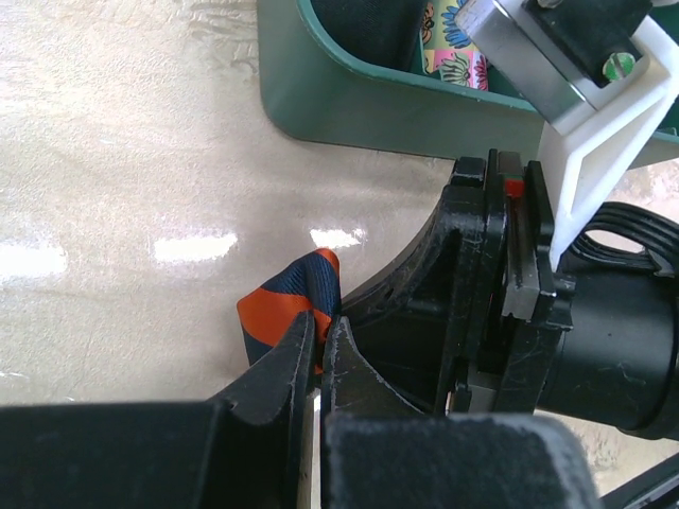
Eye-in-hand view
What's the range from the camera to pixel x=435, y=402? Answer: roughly 14.2 centimetres
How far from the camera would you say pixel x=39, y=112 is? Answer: roughly 17.2 centimetres
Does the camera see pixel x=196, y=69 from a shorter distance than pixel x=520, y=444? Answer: nope
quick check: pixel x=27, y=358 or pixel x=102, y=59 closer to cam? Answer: pixel x=27, y=358
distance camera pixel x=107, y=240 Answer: roughly 17.6 centimetres
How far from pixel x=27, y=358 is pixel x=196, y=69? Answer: roughly 14.9 centimetres
